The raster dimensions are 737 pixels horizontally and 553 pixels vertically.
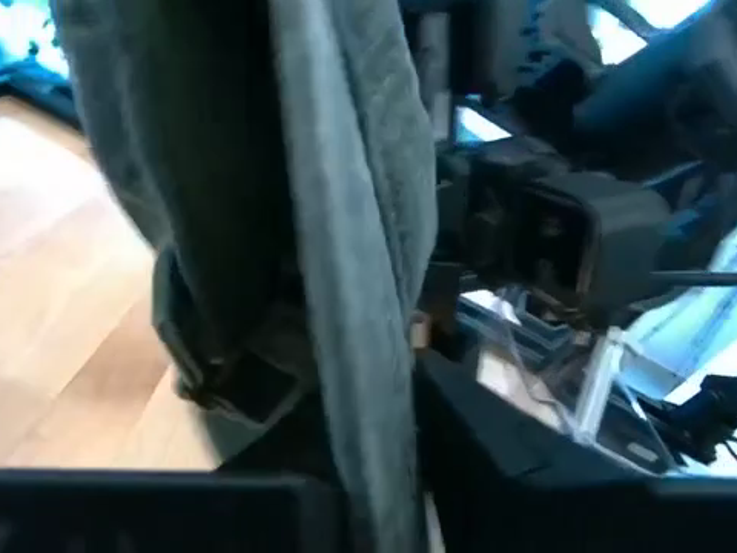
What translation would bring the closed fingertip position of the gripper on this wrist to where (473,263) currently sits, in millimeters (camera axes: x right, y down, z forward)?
(43, -26, 110)

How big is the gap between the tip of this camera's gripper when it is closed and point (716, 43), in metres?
0.211

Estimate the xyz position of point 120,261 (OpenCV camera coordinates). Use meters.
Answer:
(-0.207, -0.012, 0.400)

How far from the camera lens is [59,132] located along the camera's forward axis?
49.6 centimetres

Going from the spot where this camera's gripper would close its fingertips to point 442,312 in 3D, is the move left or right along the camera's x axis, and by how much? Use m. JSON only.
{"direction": "right", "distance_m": 0.032}

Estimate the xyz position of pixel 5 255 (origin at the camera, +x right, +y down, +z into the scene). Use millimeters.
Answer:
(-262, -15, 339)

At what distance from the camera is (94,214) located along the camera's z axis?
428 millimetres

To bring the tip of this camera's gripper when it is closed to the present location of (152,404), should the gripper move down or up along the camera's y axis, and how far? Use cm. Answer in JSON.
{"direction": "down", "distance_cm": 6.4}

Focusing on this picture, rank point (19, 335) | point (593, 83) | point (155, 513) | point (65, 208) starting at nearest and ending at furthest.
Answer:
1. point (155, 513)
2. point (593, 83)
3. point (19, 335)
4. point (65, 208)

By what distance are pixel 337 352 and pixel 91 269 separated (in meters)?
0.373

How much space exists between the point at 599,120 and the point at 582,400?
0.432 m

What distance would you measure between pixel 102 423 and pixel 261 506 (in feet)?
0.993

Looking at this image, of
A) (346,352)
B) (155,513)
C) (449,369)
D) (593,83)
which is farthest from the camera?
(593,83)

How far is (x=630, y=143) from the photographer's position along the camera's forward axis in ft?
0.789

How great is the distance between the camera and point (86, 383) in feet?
0.982

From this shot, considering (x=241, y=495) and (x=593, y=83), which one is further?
(x=593, y=83)

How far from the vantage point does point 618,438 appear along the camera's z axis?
22.73 inches

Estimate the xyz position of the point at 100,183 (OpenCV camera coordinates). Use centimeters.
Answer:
(-26.4, -9.1, 47.0)

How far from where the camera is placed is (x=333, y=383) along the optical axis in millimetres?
70

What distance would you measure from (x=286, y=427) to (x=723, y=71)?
0.778 ft

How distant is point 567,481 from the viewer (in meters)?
0.051

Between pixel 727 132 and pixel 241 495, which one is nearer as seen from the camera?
pixel 241 495

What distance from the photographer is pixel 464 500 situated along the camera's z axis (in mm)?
70

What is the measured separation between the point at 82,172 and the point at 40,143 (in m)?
0.050

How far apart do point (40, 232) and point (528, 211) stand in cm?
36.7

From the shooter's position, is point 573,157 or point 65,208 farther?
point 65,208

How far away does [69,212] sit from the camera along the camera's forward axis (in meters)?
0.412
